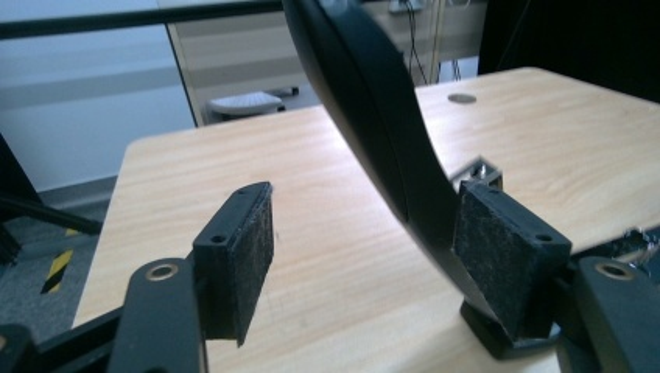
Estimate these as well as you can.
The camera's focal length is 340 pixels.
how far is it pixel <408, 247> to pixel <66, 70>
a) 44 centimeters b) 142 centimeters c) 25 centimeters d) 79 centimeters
b
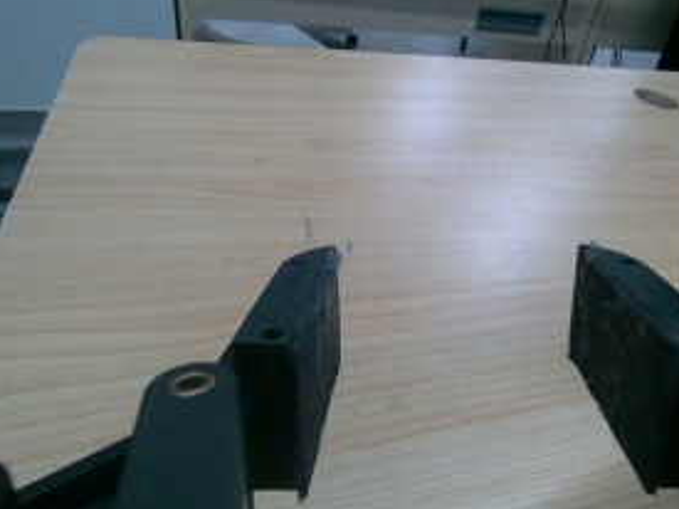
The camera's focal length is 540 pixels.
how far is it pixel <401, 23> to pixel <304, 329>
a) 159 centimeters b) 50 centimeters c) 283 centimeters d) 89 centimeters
a
